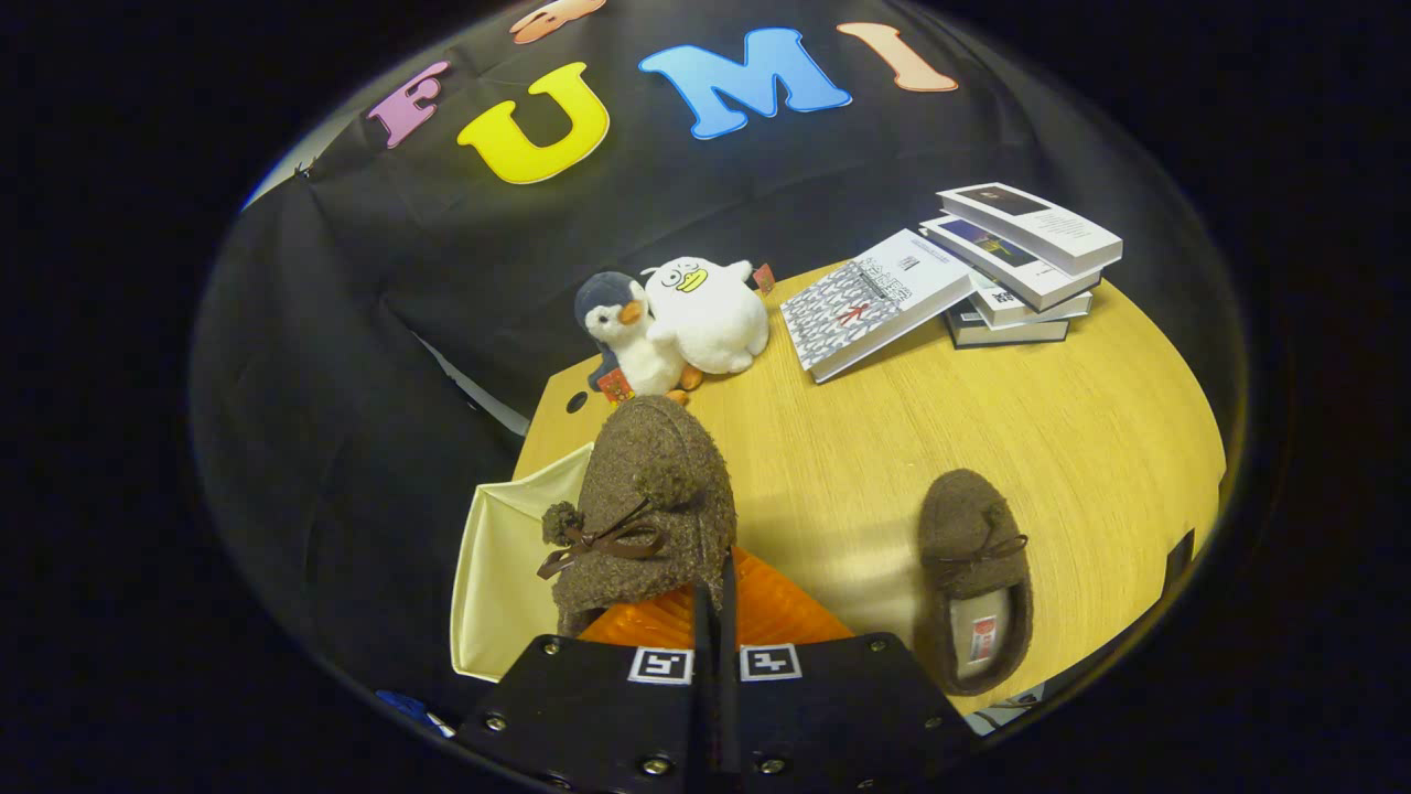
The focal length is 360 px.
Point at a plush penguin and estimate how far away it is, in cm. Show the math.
Position in the image: (712, 321)
Opposite edges: (656, 317), (765, 311)
Apparent size = sqrt((765 - 656)**2 + (317 - 311)**2) = 109 px
True size ~ 15.4 cm
Distance from the camera = focal length * true size / apparent size = 360 * 15.4 / 109 = 50.9 cm
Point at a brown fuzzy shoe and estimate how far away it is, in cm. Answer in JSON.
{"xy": [977, 615], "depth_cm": 18.4}
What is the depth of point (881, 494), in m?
0.325
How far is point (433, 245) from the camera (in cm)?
58.6
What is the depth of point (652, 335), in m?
0.475
